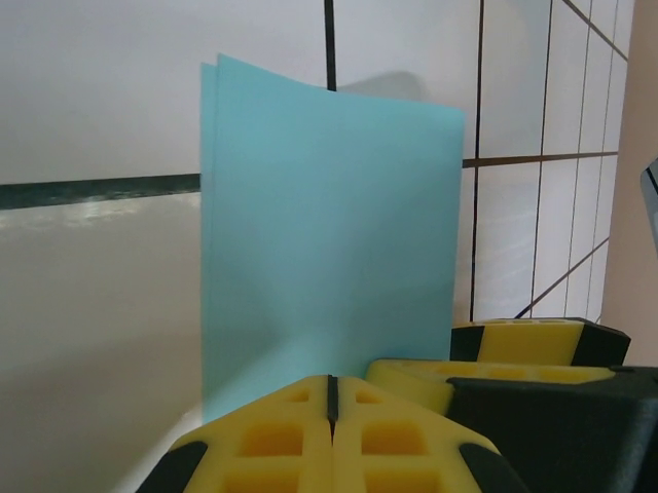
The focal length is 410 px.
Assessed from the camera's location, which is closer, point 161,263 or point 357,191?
point 161,263

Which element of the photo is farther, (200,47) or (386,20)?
(386,20)

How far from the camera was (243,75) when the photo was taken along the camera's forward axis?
0.093 meters

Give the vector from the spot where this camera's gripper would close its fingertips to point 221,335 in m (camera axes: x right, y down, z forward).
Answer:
(-0.027, -0.013, 0.004)

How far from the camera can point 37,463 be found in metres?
0.072

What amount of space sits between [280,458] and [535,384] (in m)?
0.055

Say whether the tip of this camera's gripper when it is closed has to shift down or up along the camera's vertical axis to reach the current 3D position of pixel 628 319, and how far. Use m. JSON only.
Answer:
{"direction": "down", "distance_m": 0.063}

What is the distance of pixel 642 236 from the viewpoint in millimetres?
518

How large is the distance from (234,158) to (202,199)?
0.042ft

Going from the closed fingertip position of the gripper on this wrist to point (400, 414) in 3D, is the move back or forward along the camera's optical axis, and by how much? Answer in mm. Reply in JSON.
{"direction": "back", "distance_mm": 21}

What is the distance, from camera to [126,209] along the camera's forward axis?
0.078m

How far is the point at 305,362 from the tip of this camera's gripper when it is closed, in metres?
0.027

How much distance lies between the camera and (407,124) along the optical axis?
0.462 ft

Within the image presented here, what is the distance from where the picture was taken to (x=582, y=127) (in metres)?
0.334

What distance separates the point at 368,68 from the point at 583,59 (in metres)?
0.278

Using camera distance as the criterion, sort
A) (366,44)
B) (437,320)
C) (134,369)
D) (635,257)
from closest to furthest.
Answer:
(134,369) → (366,44) → (437,320) → (635,257)

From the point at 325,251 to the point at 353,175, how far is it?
1.00 inches

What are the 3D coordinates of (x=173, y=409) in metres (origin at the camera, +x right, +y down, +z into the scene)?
(-0.034, 0.036, 0.090)

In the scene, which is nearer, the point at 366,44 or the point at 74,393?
the point at 74,393

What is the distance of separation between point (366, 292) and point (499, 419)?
0.061 metres

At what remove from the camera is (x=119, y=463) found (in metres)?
0.083

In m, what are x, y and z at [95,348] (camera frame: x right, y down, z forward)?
(-0.044, 0.019, 0.077)

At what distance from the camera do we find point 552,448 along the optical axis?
0.078 m

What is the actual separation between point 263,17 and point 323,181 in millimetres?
43

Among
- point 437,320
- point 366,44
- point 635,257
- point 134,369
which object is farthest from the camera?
point 635,257

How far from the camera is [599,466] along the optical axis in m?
0.076

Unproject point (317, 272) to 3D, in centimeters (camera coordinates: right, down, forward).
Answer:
(-0.3, 0.7, 11.9)
